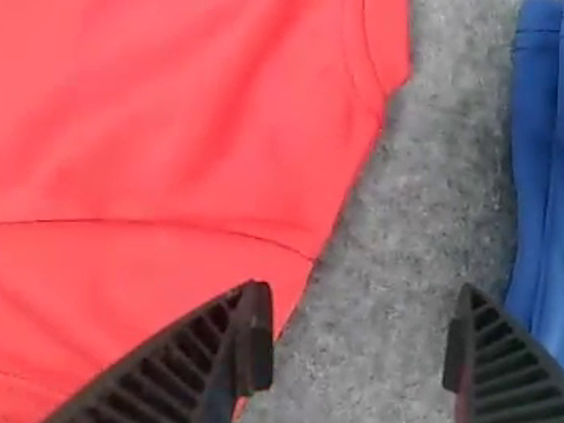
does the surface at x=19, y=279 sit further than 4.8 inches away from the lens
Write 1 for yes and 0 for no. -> 1
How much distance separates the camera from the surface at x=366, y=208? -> 10.2 inches
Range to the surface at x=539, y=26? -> 9.8 inches
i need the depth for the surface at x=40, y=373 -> 9.9 inches
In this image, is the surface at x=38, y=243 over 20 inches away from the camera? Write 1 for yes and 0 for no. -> 0
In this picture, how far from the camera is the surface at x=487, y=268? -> 10.5 inches
